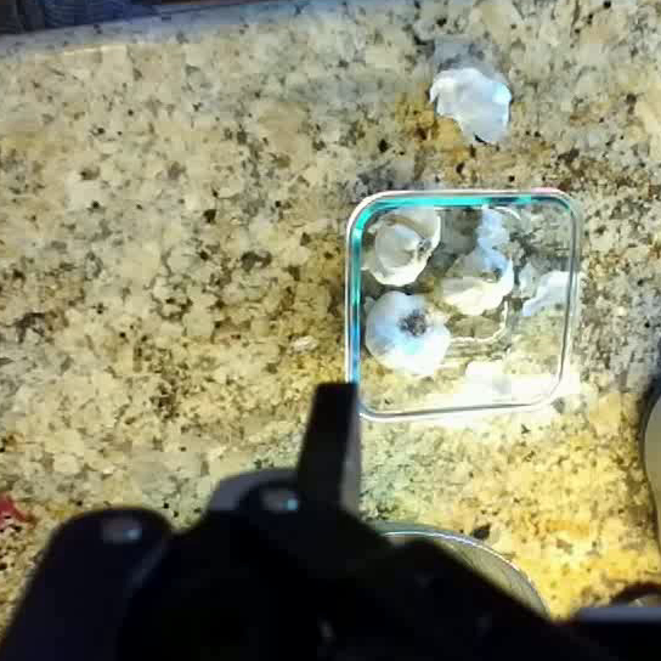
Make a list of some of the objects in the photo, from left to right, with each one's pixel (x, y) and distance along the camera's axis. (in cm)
- white cotton ball: [402, 333]; 62.8 cm
- white cotton ball: [402, 242]; 60.9 cm
- clear square container: [457, 303]; 65.0 cm
- white cotton ball: [478, 283]; 64.7 cm

